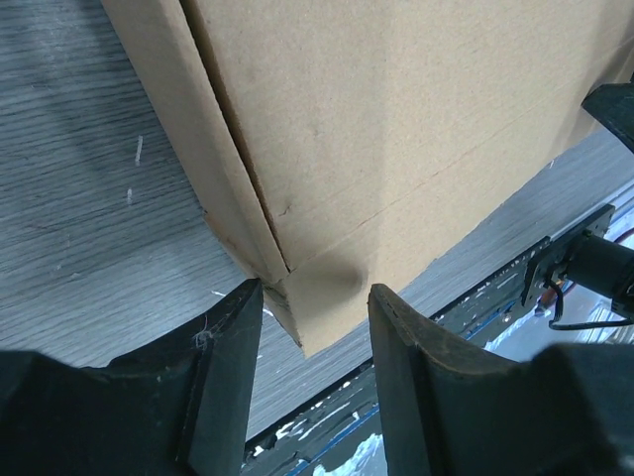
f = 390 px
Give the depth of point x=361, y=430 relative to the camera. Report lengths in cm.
34.5 cm

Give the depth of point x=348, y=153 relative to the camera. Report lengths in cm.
11.0 cm

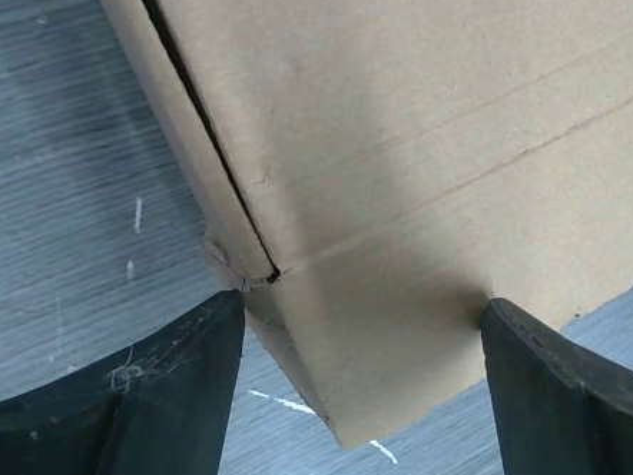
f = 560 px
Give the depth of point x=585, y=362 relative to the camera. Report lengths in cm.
9.2 cm

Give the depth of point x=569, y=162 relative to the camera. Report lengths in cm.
14.2 cm

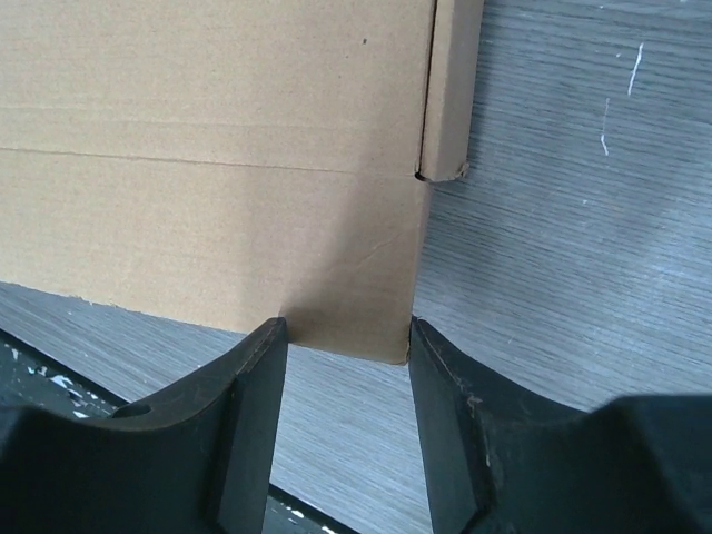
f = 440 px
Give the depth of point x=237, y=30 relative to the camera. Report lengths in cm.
13.5 cm

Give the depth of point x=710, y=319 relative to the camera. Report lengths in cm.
16.5 cm

